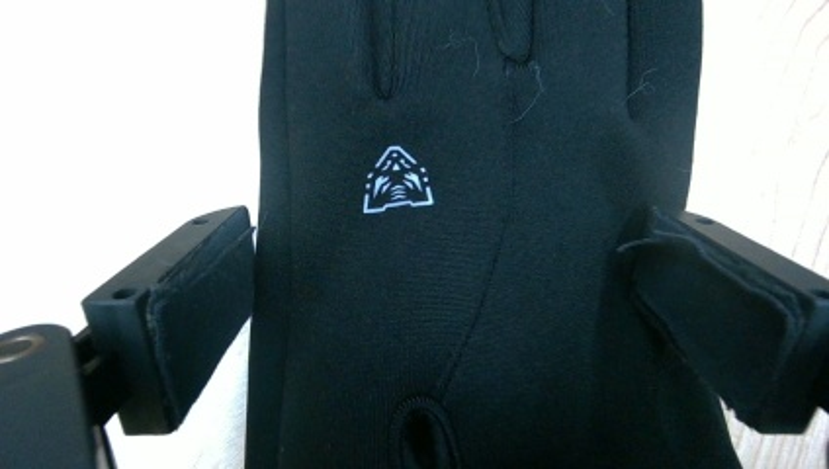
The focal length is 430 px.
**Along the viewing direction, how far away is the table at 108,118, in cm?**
11.8 centimeters from the camera.

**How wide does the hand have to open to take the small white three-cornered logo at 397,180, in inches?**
The small white three-cornered logo at 397,180: about 0.5 inches.

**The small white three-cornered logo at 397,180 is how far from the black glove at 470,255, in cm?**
Roughly 2.3 centimeters.

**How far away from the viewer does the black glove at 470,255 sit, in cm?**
9.2 centimeters.

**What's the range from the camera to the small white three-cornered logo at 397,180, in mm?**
About 97 millimeters from the camera.

